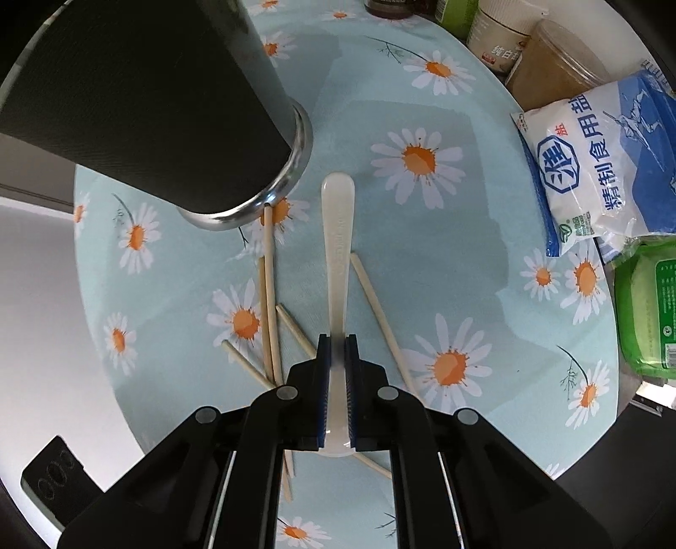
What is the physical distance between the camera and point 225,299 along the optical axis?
174 millimetres

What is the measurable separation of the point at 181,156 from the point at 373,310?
136 mm

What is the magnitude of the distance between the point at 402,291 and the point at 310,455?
0.447ft

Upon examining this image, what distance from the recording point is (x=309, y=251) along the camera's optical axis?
0.165 metres

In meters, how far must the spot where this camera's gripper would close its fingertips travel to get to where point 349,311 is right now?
0.036

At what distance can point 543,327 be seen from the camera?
137mm

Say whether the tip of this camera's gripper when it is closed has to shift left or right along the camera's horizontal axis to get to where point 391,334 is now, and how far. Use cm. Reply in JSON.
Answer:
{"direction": "right", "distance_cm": 3.3}

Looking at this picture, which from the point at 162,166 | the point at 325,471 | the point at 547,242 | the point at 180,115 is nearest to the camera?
the point at 180,115

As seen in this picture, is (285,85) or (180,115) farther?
(285,85)

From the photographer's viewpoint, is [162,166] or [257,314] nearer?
[162,166]

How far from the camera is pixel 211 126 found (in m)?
0.088

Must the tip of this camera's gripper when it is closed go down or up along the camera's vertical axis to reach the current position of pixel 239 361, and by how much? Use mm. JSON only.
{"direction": "down", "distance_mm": 21}

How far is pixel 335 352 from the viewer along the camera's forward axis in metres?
0.124

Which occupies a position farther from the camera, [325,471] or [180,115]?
[325,471]

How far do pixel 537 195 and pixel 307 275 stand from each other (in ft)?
0.579

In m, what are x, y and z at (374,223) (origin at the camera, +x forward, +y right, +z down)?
(0.159, 0.024, -0.036)

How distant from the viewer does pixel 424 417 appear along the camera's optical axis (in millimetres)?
67

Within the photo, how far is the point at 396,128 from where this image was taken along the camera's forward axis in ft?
0.519

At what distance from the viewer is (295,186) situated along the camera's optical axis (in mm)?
168

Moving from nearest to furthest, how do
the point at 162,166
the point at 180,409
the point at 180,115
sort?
the point at 180,115, the point at 162,166, the point at 180,409

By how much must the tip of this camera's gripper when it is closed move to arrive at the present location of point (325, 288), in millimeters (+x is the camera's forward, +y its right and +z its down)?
(33, -8, -32)

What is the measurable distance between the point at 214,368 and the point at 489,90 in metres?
0.317

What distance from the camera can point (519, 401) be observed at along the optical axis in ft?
0.450

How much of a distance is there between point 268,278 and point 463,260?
12.6 centimetres

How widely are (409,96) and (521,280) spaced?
158 millimetres

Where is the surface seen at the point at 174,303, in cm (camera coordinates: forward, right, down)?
(18.2, -13.1, 1.9)

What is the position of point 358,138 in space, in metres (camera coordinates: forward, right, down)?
(0.163, 0.016, -0.100)
